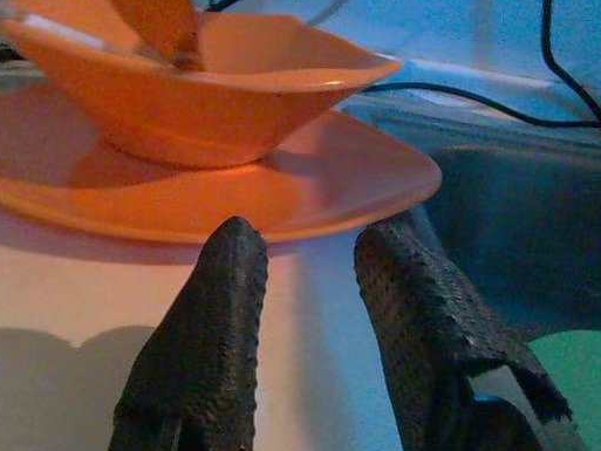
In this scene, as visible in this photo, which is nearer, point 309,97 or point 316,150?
point 309,97

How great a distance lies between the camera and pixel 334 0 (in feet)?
1.334

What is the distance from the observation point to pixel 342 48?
27.4cm

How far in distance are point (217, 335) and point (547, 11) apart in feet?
1.262

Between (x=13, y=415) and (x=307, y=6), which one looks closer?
(x=13, y=415)

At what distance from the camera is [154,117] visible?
0.182 metres

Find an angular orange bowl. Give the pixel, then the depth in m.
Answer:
(190, 87), 0.160 m

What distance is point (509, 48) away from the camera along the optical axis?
0.425 metres

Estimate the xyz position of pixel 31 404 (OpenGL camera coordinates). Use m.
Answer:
(-0.065, -0.043, -0.112)

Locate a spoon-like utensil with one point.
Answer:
[158, 19]

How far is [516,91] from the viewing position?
1.421 ft

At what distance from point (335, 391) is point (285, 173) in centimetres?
13.2

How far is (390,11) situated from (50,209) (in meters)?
0.352

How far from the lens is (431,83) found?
434mm

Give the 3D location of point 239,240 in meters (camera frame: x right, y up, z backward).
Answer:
(-0.012, -0.003, -0.091)

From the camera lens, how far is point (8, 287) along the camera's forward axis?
143 mm

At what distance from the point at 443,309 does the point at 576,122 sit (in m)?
0.437

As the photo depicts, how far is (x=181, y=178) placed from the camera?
0.217 m
